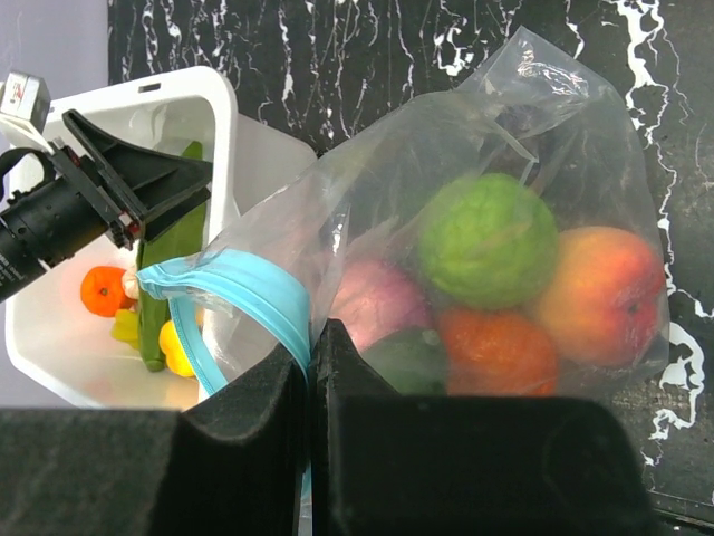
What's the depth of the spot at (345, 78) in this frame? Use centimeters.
roughly 46.4 cm

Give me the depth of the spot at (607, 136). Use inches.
roughly 12.4 in

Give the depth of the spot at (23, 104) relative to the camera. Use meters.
roughly 0.359 m

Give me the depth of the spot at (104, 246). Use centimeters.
roughly 66.7 cm

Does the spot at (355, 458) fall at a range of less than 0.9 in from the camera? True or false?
false

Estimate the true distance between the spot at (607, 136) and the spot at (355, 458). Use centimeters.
roughly 33.6 cm

